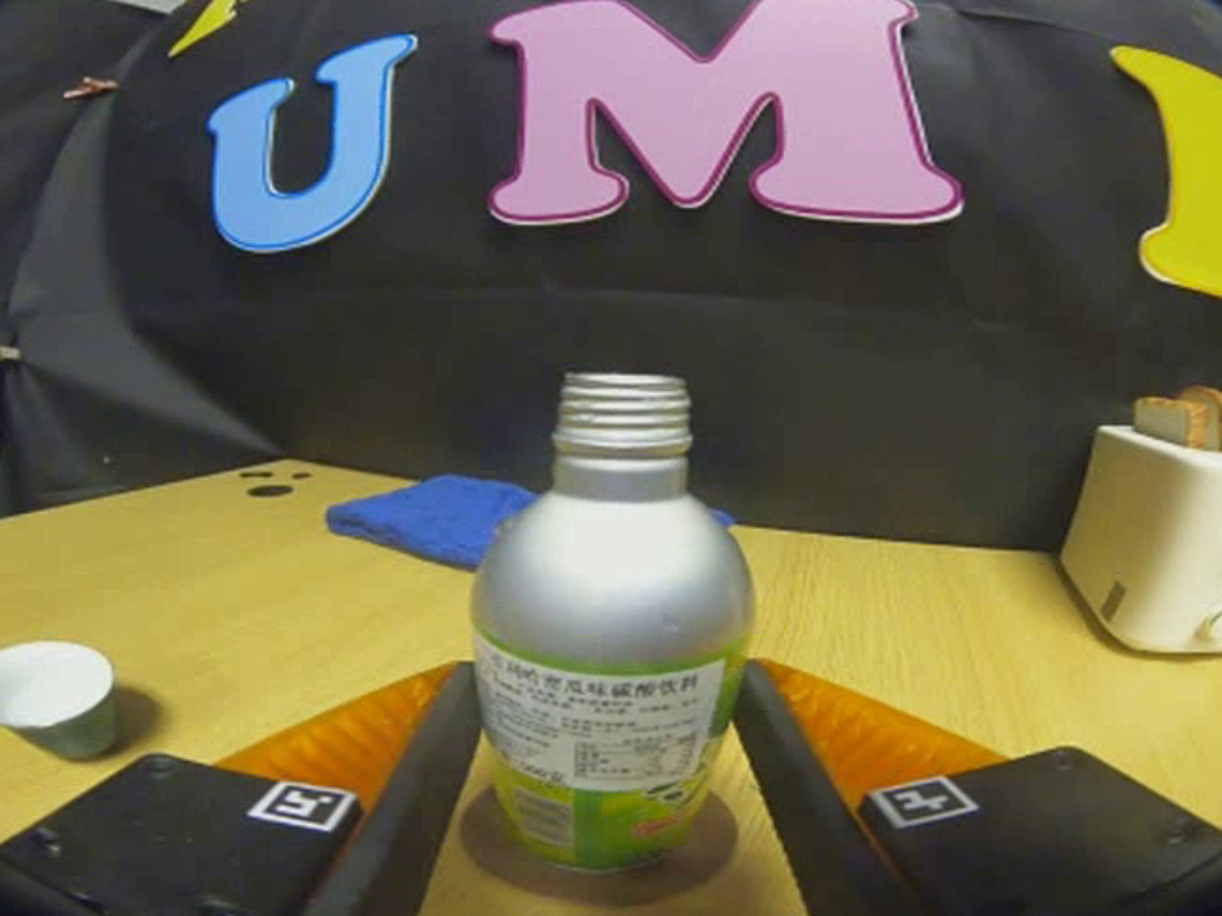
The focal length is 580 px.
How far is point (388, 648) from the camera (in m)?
0.278
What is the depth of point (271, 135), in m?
0.447
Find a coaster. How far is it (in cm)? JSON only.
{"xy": [697, 858], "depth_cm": 14.8}
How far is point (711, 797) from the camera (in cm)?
18.1
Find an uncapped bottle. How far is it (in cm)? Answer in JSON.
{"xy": [614, 646], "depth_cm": 10.5}
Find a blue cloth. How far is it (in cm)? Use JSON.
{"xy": [425, 514], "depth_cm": 44.0}
